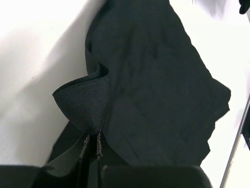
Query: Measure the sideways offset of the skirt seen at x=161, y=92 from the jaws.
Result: right: 11.7 cm
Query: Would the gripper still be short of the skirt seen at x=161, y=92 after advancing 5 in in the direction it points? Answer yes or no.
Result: yes
